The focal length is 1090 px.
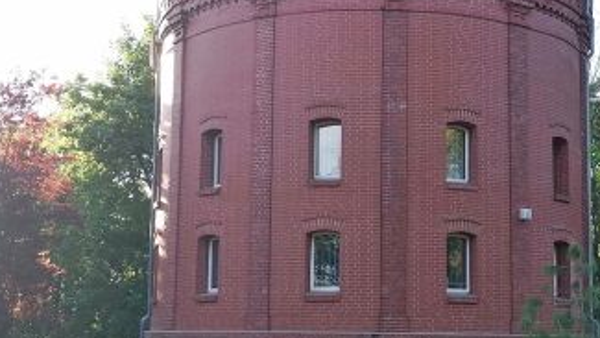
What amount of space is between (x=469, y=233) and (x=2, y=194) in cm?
1577

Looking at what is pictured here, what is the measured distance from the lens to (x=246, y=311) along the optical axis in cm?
2017

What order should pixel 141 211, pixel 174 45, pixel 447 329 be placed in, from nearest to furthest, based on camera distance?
pixel 447 329, pixel 174 45, pixel 141 211

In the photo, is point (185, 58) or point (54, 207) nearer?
point (185, 58)

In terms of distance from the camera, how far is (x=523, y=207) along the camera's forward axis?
804 inches

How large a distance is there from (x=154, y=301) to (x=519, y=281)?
7.99 meters

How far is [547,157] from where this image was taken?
21339 millimetres

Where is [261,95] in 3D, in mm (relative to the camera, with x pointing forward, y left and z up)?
(20641, 726, 1396)

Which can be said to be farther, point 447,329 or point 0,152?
point 0,152

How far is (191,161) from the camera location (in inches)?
873

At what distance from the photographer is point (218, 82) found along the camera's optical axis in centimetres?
2166

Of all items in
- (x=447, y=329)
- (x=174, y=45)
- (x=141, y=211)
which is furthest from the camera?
(x=141, y=211)

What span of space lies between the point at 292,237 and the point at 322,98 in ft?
8.57

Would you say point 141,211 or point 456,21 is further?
point 141,211

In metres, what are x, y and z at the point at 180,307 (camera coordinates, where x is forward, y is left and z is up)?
(21.86, 2.38, -2.75)

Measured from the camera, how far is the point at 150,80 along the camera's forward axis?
108 ft

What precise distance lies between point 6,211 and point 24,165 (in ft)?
7.62

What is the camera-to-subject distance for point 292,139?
20.3 meters

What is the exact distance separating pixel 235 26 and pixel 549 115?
6465 millimetres

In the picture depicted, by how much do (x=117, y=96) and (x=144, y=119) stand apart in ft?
3.58

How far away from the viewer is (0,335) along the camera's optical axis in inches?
1277

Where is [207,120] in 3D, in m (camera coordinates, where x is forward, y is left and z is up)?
(21.72, 1.82, 0.95)

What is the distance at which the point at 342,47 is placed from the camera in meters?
20.3
